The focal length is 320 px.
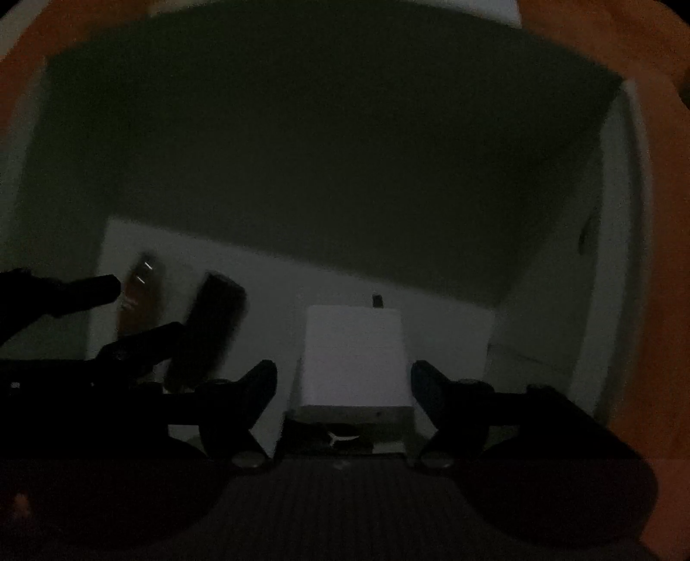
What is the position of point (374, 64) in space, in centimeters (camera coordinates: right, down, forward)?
(1.3, -11.9, 13.0)

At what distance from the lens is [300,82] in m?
0.156

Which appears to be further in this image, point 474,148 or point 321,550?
point 474,148

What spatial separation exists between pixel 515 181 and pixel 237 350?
0.215 m

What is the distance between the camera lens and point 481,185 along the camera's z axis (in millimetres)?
185

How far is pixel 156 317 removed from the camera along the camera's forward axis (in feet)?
0.642

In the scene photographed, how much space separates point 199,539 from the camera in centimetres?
3.5

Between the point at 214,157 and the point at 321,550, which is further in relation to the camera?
the point at 214,157

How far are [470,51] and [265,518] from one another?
170 millimetres

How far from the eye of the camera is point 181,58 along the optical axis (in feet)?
0.438

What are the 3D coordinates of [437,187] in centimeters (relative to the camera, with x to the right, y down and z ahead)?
(5.6, -7.1, 18.8)

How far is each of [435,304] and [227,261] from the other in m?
0.134

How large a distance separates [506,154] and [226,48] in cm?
17.9

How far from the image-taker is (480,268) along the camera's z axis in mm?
186

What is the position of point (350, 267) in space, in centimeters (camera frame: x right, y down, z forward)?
(0.1, -2.0, 19.2)

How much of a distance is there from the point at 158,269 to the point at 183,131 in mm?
108

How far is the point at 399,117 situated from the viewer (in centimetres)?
17.1

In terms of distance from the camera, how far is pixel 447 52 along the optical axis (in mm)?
107

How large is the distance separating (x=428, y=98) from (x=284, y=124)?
0.100 meters

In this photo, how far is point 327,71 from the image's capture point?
0.142 meters
